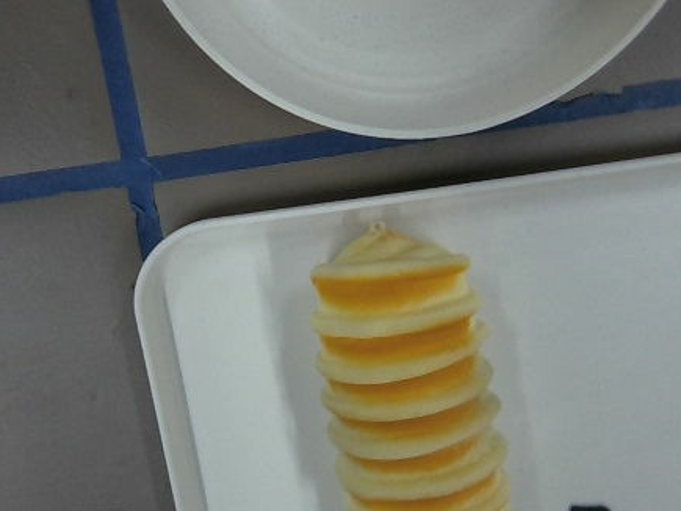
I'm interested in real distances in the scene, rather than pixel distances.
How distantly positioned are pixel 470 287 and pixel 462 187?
0.046 metres

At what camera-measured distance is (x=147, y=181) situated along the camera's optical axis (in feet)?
0.909

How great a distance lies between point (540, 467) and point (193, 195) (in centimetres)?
19.1

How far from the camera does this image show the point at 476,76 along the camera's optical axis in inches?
10.55

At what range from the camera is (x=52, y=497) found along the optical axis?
31.3 centimetres

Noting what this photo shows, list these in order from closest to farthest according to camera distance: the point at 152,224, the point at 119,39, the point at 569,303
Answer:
the point at 119,39
the point at 152,224
the point at 569,303

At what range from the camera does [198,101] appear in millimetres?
271

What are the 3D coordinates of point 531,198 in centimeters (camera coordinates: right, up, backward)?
(7.4, 2.2, -29.1)

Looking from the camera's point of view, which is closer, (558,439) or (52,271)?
(52,271)

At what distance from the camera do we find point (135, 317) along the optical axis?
0.292 m

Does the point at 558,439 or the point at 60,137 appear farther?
the point at 558,439

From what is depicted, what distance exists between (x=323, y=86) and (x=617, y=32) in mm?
100

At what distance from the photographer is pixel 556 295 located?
0.995ft

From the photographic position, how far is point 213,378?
0.987 ft

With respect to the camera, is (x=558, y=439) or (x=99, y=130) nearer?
(x=99, y=130)

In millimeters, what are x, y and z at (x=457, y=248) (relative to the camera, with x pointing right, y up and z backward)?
(46, 3, -293)

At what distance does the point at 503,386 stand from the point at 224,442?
0.121 meters

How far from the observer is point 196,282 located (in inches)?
11.35

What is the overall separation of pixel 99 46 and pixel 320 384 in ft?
0.523

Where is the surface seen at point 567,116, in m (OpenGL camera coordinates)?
(0.086, 0.053, -0.285)

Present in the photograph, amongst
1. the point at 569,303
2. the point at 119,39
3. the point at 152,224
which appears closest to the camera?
the point at 119,39

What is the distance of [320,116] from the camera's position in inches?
9.74

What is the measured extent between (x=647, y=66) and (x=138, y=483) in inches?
10.53
